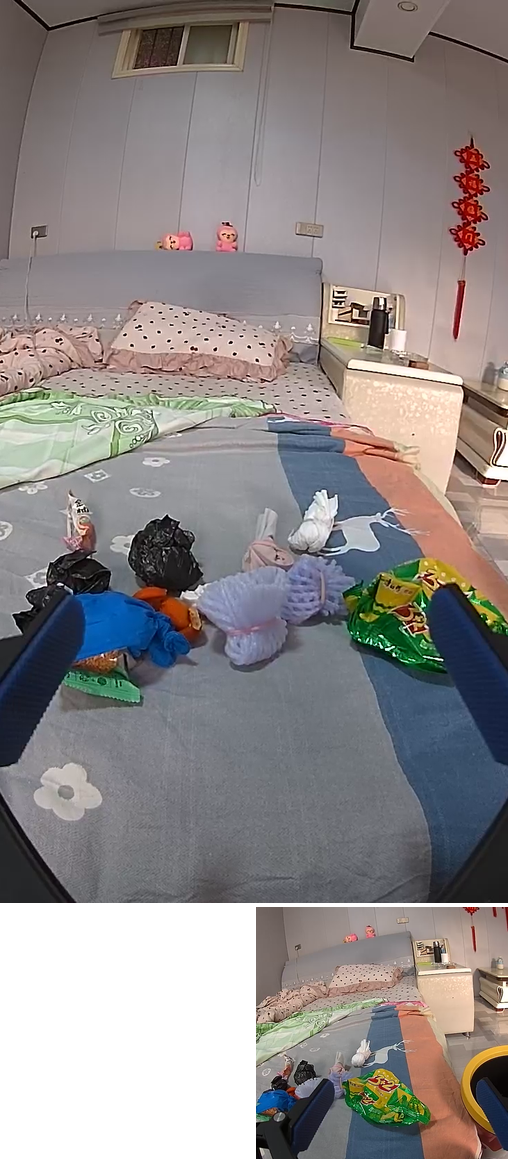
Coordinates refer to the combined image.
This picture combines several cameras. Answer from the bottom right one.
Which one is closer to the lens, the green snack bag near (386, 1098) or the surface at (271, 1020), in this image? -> The green snack bag near (386, 1098).
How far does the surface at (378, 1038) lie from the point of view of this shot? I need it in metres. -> About 0.633 m.
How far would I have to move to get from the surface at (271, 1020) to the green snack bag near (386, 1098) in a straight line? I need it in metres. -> About 1.353 m.
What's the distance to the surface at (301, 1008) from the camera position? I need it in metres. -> About 1.657 m.
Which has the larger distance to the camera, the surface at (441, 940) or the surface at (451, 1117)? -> The surface at (441, 940).
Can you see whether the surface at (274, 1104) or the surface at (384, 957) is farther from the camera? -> The surface at (384, 957).
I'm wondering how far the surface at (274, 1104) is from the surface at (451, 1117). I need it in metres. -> About 0.385 m.
